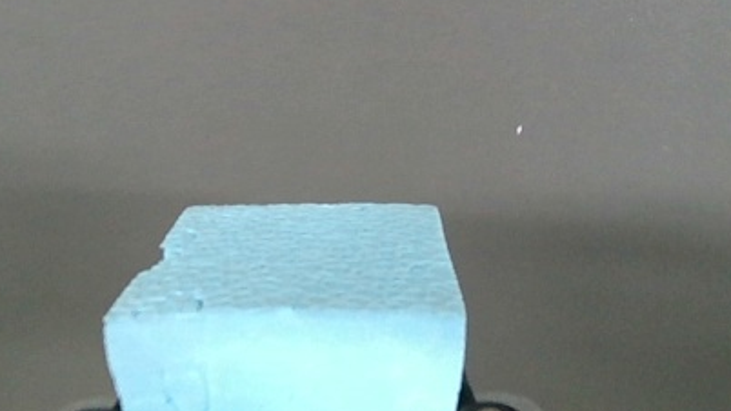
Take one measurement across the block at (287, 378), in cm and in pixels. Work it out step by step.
Physical size ≈ 5.3 cm
Opposite edges: (113, 378), (460, 378)
Apparent size = 460 - 113 = 347 px
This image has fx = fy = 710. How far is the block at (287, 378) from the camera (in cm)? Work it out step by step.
Distance = focal length · physical size / apparent size = 710 · 5.3 / 347 = 10.8 cm
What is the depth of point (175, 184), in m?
0.358
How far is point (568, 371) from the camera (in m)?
0.382
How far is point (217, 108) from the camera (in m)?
0.352
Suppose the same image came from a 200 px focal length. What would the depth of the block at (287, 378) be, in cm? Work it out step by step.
Distance = focal length · physical size / apparent size = 200 · 5.3 / 347 = 3.1 cm
